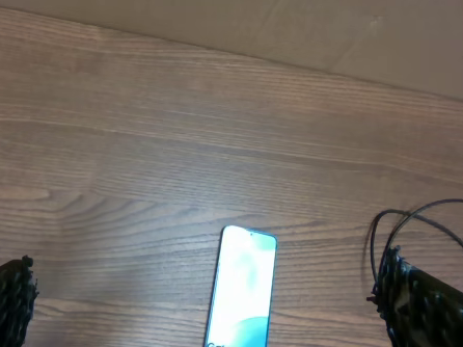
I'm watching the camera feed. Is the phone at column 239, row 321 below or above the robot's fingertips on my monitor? below
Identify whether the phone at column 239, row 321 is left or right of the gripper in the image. right
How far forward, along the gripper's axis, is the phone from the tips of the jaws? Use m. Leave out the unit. 0.209
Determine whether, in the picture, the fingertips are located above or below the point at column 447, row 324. above
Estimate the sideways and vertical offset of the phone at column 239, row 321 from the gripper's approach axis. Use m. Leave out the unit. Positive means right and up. [0.051, -0.282]
